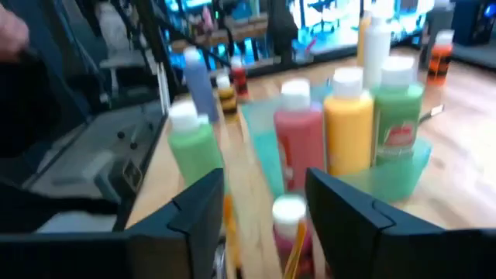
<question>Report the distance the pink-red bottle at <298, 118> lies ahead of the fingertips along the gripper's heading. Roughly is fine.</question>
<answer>It's 14 centimetres.</answer>
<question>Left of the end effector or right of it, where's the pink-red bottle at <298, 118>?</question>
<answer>Hmm, right.</answer>
